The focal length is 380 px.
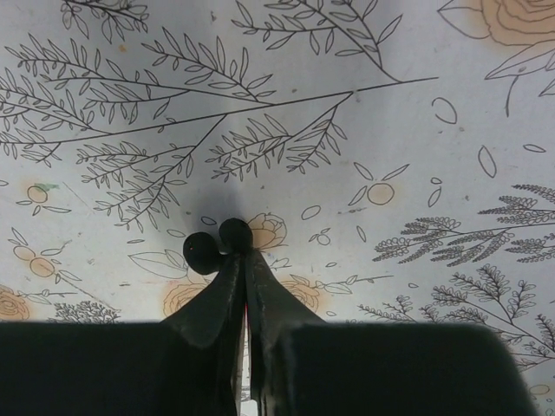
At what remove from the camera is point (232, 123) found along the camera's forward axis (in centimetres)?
12.3

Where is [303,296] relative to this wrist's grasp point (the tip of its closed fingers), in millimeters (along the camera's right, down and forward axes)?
(24, 19, 19)

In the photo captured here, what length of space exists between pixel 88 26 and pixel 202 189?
2.48 inches

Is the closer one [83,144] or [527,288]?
[83,144]

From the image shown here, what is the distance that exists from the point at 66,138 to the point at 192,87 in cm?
5.1

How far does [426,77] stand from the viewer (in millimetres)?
114

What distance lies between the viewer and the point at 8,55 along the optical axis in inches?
4.43

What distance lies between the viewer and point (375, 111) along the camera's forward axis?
120 mm

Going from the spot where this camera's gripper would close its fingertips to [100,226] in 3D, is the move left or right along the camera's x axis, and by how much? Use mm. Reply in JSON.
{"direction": "left", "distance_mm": 61}

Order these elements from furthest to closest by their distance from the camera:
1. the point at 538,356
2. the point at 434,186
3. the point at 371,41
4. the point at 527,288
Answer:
the point at 538,356, the point at 527,288, the point at 434,186, the point at 371,41

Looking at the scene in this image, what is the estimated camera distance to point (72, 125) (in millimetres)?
125

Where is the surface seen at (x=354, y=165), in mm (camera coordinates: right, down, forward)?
(26, -15, 131)

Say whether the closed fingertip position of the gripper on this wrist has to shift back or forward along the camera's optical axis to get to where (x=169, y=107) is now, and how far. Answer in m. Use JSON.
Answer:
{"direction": "back", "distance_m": 0.028}

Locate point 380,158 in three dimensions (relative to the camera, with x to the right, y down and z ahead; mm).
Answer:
(34, -17, 129)

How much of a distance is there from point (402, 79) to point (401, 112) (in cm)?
1.0

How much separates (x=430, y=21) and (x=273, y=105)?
4.9cm

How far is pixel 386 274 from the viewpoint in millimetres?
158

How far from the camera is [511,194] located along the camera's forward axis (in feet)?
0.444

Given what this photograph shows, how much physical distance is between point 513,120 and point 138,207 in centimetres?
13.2

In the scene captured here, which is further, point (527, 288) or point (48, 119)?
point (527, 288)

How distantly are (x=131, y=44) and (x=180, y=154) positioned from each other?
38 mm

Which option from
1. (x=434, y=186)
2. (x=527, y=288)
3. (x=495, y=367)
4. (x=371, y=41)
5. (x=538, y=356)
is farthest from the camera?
(x=538, y=356)

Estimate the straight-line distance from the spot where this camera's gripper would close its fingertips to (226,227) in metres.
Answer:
0.016

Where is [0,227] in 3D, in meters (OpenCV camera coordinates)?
(-0.120, 0.008, 0.152)

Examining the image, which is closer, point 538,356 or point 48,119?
point 48,119

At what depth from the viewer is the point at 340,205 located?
140 millimetres

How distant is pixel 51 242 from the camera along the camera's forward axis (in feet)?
0.509
